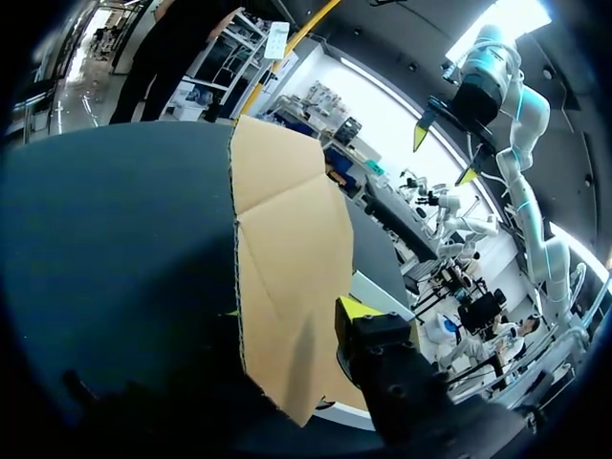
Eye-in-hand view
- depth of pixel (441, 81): 9.1 feet
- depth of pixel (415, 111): 11.8 feet
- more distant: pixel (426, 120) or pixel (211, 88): pixel (211, 88)
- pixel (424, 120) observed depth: 0.8 feet
